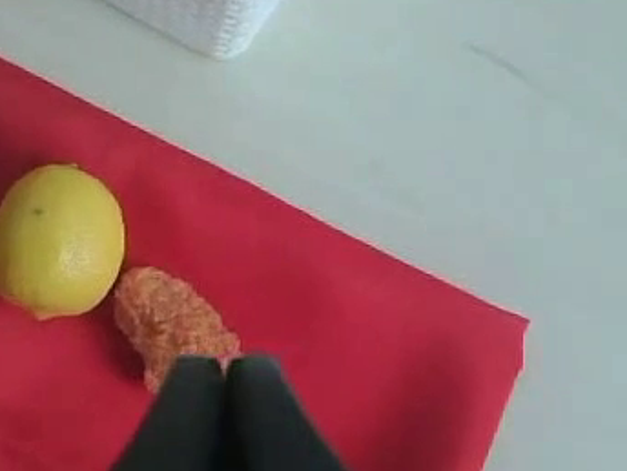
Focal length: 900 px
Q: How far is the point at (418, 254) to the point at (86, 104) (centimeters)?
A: 17.4 cm.
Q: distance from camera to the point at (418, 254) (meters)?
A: 0.437 m.
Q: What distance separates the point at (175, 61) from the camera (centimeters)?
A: 44.3 cm.
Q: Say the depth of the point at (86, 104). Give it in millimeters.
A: 418 mm.
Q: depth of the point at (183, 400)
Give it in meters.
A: 0.101 m.
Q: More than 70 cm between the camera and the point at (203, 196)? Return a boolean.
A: False
